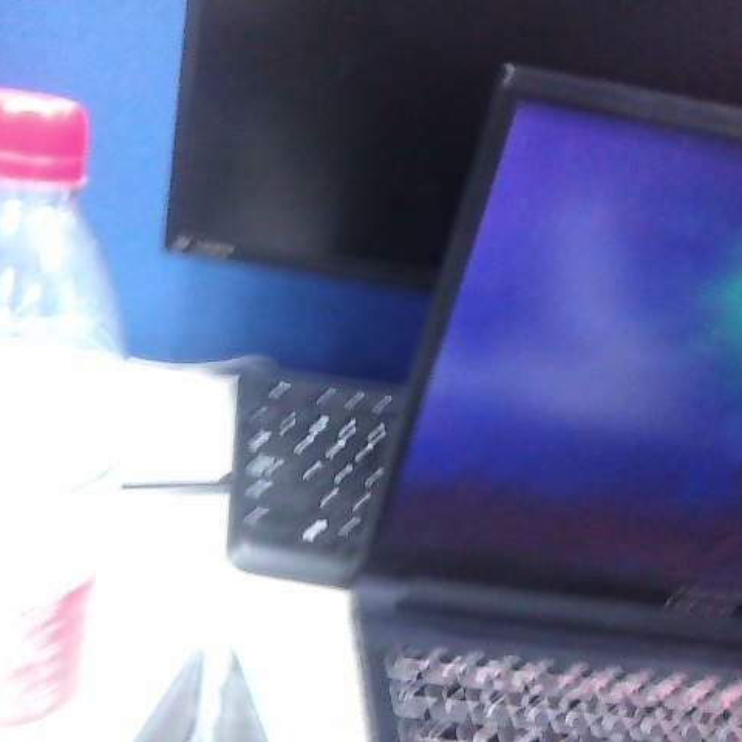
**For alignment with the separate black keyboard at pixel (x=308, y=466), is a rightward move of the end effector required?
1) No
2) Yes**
2

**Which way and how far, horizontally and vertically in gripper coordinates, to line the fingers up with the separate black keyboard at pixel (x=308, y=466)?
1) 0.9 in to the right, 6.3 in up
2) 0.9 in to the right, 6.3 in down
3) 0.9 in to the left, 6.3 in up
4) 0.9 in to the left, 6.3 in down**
2

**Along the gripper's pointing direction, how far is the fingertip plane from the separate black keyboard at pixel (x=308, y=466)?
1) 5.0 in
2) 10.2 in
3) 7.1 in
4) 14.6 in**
2

